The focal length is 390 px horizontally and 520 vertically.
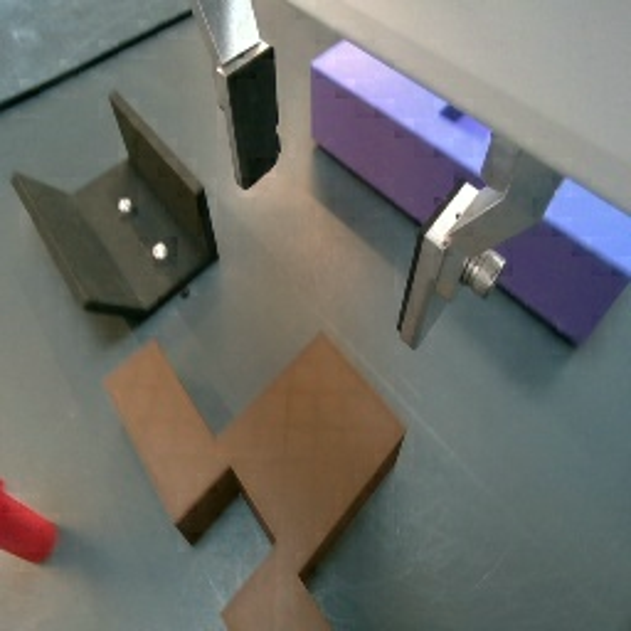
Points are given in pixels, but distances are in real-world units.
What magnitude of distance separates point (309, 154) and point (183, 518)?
0.240 meters

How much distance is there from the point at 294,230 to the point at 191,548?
0.173m

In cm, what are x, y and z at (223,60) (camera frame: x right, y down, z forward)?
(-3.3, -7.3, 14.7)

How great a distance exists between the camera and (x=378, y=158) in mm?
284

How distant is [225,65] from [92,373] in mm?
167

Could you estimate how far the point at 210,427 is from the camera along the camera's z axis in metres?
0.218

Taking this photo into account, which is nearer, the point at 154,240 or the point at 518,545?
the point at 518,545

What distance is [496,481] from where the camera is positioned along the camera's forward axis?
20.1 centimetres

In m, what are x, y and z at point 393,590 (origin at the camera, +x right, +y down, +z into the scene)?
(0.040, 0.097, 0.179)

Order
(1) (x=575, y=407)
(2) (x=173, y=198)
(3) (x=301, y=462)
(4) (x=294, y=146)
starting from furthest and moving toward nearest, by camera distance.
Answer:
(4) (x=294, y=146)
(2) (x=173, y=198)
(1) (x=575, y=407)
(3) (x=301, y=462)

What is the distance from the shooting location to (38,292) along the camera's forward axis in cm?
26.6

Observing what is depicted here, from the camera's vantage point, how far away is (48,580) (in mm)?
184

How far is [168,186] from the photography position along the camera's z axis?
26.6cm

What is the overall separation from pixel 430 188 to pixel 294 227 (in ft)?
0.323

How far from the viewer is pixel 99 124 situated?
35.5 cm

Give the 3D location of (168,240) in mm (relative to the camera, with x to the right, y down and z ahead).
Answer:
(-101, -40, 276)

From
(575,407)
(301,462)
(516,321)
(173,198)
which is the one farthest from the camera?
(173,198)

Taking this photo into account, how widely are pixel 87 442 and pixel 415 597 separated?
7.25 inches

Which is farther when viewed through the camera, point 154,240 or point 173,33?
point 173,33

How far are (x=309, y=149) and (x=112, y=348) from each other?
19.7 centimetres

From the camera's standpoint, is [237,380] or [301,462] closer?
[301,462]

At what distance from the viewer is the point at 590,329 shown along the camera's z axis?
221mm

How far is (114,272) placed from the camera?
0.841 ft
